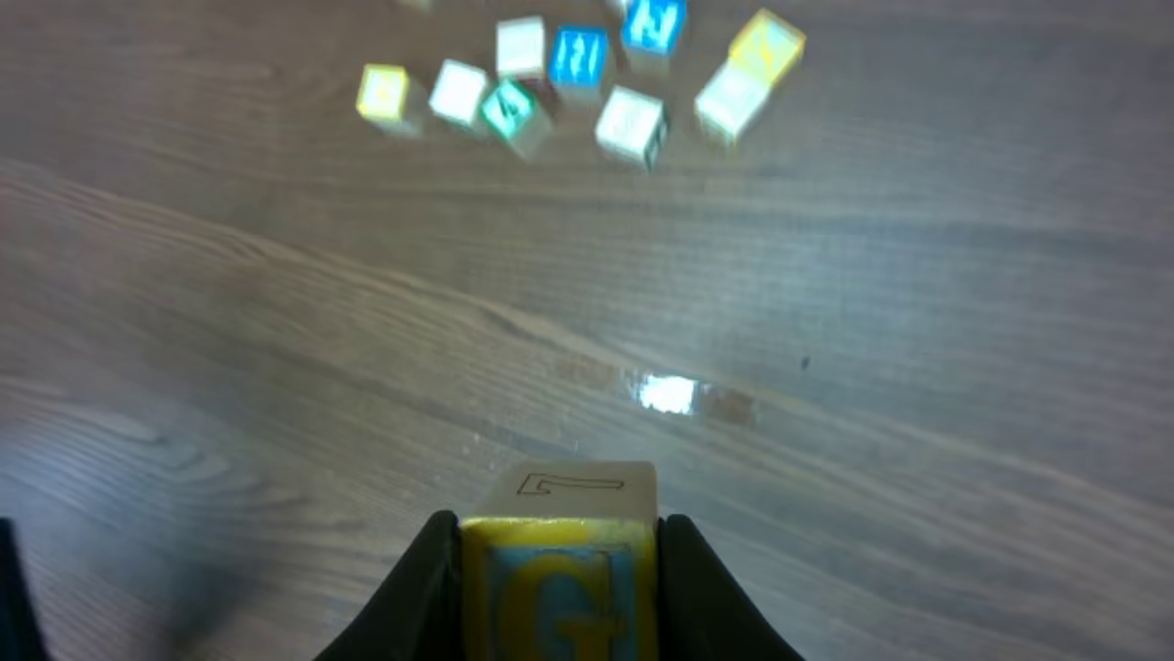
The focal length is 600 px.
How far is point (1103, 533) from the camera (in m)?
0.287
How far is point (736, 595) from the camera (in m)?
0.067
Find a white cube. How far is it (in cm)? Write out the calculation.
Position in the image: (633, 120)
Opposite edges: (620, 157), (645, 96)
Apparent size = √((645 - 620)² + (157 - 96)²) = 66 px
Actual size ≈ 3.5 cm
Distance = focal length · actual size / apparent size = 600 · 3.5 / 66 = 31.8 cm
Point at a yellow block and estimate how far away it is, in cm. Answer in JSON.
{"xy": [560, 571], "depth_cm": 7.9}
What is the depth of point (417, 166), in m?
0.399
